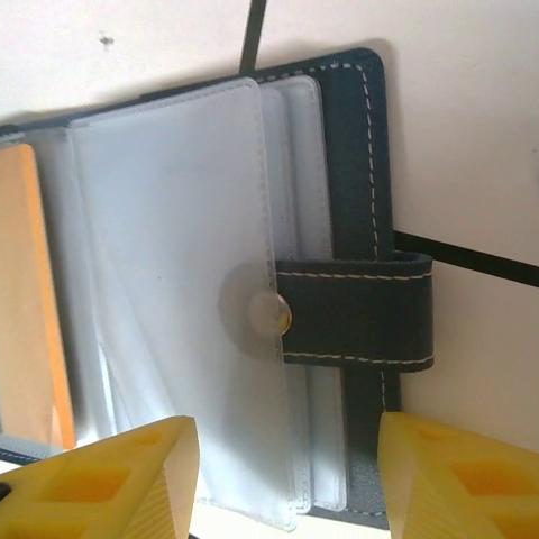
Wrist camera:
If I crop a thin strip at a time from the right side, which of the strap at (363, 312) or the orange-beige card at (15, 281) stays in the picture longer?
the orange-beige card

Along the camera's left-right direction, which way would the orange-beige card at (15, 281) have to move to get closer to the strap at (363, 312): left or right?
right

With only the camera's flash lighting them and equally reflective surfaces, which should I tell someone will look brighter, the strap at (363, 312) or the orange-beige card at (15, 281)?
the strap

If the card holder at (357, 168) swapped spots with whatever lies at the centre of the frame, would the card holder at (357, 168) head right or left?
left

